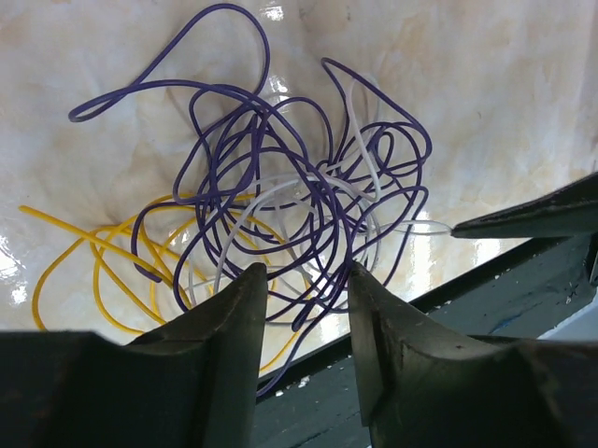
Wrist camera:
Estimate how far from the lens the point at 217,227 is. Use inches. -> 7.0 in
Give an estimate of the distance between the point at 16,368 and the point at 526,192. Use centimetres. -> 32.0 cm
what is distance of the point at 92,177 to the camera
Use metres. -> 0.147 m
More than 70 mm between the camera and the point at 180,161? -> yes
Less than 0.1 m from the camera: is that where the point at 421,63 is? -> no
